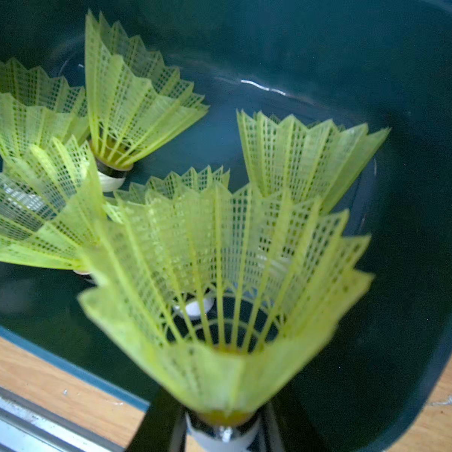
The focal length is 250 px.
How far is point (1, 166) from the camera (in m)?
0.150
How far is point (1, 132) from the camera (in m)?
0.136
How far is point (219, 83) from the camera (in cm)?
14.4
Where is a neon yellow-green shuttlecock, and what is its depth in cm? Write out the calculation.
Pixel: (15, 225)
Endpoints: (19, 263), (35, 145)
Span in the image = sqrt((35 - 19)^2 + (263 - 145)^2) = 119 px
True span: about 6.0 cm
Depth = focal length * true span / span in the image = 250 * 6.0 / 119 = 12.6 cm
